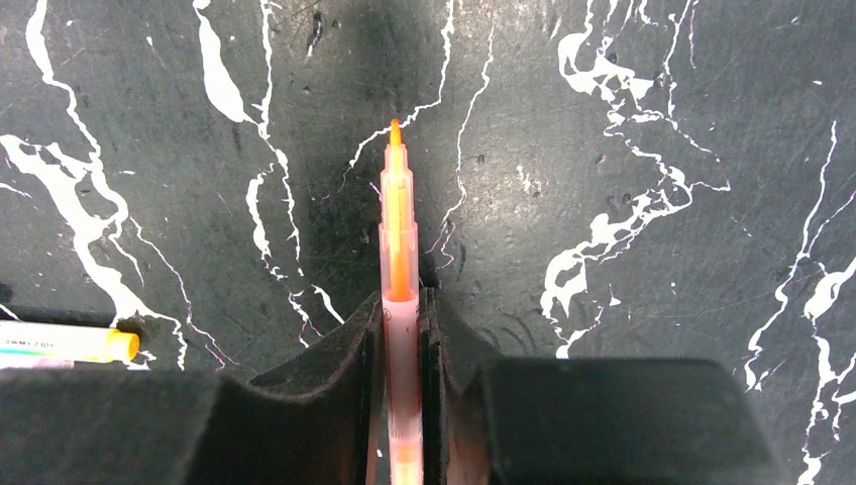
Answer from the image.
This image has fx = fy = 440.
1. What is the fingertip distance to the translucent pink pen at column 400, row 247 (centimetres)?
3.3 cm, roughly.
